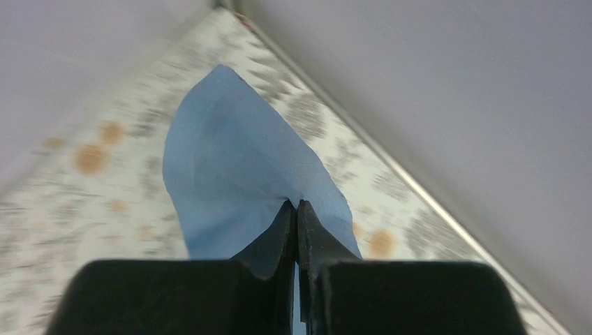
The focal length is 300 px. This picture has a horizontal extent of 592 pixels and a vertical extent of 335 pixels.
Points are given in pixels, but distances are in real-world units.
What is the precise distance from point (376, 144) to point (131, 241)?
1.011 feet

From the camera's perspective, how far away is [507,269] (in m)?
0.354

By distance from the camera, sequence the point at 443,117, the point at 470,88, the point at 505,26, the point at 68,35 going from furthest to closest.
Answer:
the point at 68,35 > the point at 443,117 > the point at 470,88 > the point at 505,26

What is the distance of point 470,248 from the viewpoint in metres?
0.356

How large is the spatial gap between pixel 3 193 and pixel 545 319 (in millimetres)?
646

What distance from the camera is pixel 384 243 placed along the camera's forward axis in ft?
1.157

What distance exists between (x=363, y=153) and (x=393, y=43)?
159mm

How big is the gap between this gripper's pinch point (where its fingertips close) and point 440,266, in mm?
118

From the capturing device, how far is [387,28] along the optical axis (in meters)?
0.218

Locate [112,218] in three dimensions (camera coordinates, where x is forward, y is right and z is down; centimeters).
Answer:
(34.5, -21.6, 5.4)

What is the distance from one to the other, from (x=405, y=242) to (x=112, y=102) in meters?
0.388

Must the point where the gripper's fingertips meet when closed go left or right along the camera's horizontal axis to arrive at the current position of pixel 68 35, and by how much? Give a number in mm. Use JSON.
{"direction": "left", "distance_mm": 220}

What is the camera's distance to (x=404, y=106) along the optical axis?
10.89 inches

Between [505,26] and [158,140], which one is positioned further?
[158,140]

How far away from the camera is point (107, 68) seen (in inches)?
13.71

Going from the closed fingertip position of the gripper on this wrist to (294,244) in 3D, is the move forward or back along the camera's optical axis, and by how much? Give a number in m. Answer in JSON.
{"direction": "back", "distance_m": 0.055}

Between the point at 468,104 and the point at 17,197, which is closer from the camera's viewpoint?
the point at 468,104

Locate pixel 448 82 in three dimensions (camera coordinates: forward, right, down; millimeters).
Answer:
(213, 106, -63)

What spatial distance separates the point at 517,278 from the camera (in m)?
0.353

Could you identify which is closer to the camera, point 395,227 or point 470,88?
point 470,88

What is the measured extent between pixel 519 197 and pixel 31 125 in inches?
19.41

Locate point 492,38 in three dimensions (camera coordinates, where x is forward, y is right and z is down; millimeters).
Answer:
(165, 107, -74)

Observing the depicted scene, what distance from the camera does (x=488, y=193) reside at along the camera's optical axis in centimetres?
28.3

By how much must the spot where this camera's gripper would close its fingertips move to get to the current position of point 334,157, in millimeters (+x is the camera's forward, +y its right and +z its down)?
(214, 43, -35)

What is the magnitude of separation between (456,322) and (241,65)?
38.3 centimetres

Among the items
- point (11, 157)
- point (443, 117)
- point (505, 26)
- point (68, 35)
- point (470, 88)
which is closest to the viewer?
point (505, 26)

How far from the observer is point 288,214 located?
12.2 centimetres
